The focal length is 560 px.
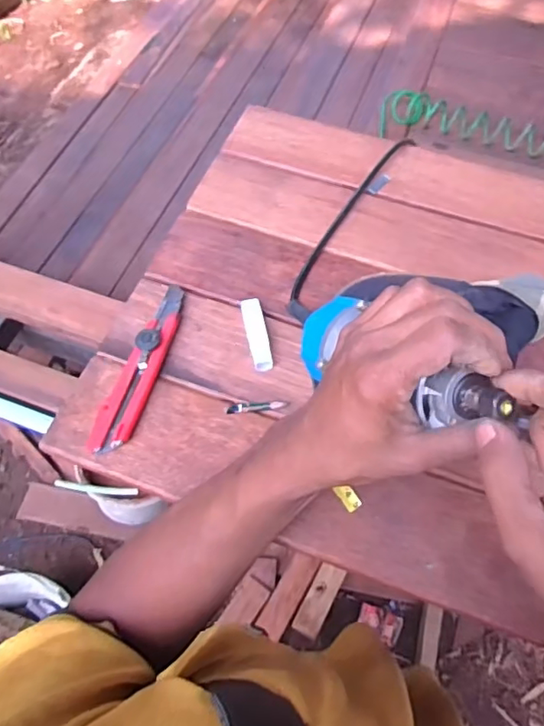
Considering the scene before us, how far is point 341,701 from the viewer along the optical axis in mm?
312

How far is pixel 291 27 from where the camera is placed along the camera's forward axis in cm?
172.0

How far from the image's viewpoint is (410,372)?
28.6cm

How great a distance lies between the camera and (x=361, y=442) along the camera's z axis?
312mm

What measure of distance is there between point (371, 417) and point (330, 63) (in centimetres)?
144.8

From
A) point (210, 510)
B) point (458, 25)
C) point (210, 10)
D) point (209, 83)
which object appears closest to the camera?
point (210, 510)

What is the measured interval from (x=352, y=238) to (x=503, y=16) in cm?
123.9

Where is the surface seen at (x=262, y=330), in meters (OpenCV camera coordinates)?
(-0.009, -0.029, 0.504)

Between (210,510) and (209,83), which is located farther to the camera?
(209,83)

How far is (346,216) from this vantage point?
0.58 meters

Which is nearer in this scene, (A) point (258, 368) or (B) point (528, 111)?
(A) point (258, 368)

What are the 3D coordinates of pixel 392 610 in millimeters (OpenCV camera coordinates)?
(294, 598, 1414)

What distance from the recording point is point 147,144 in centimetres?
164.2

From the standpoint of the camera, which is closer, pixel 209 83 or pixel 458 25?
pixel 458 25

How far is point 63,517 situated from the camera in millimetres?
1445

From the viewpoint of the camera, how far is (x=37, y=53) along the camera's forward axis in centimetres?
228.8

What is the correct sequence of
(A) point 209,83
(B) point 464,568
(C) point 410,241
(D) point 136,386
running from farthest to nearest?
1. (A) point 209,83
2. (C) point 410,241
3. (D) point 136,386
4. (B) point 464,568

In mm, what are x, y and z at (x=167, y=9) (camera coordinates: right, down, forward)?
(-403, -1369, 2093)

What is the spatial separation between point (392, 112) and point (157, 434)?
1020mm

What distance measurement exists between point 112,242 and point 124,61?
1.08 metres

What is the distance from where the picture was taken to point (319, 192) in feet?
1.96

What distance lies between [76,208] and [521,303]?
141.5 centimetres

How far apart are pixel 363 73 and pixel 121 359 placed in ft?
4.41
